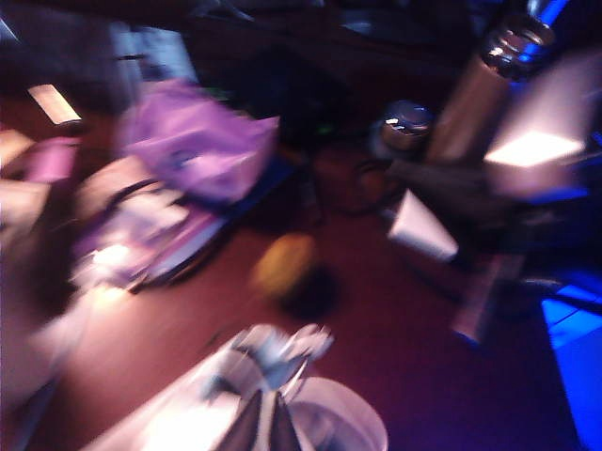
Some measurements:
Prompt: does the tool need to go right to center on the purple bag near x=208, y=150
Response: nope

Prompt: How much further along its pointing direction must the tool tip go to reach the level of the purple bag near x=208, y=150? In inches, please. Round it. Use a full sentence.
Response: The purple bag near x=208, y=150 lies ahead of the gripper tips, along the gripper axis, by 15 in.

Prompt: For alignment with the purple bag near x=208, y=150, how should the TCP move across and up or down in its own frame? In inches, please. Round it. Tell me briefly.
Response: Move 4 in to the left and 3 in down.

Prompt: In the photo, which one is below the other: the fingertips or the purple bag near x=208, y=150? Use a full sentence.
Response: In the photo, the fingertips are below the purple bag near x=208, y=150.

